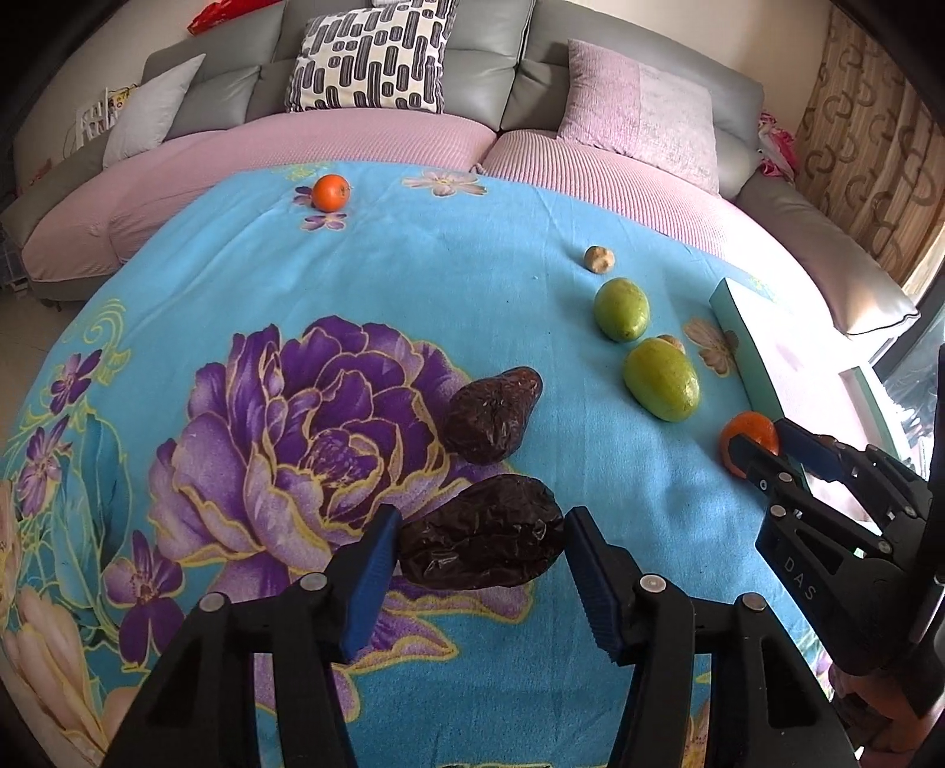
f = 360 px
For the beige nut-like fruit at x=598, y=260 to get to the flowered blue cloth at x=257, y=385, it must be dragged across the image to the left.
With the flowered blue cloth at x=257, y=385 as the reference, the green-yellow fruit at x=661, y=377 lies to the right in the picture.
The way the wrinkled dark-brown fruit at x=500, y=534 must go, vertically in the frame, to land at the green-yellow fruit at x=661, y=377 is up.
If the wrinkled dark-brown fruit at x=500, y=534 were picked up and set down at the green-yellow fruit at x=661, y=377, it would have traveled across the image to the right.
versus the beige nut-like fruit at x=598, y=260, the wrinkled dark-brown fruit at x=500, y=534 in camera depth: closer
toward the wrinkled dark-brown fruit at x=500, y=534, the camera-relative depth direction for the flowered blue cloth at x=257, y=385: closer
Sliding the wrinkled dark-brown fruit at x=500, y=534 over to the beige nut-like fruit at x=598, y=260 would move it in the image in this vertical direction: up.
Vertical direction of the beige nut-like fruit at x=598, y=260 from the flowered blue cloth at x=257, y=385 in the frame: up
